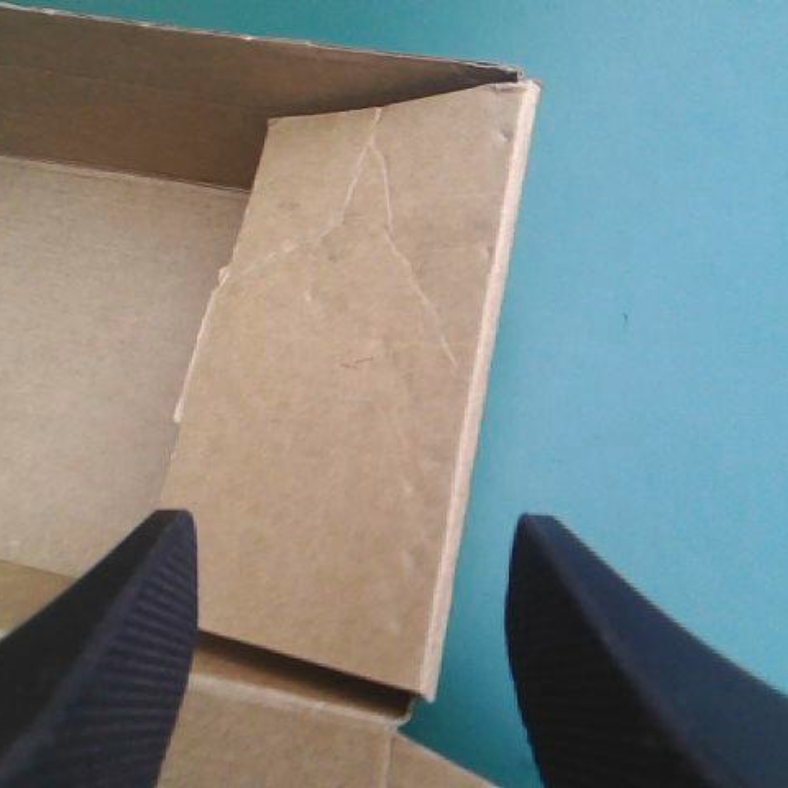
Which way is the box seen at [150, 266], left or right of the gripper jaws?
Left.

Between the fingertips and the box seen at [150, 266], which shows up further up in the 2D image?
The box seen at [150, 266].

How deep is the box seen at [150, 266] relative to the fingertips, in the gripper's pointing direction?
0.241 metres.

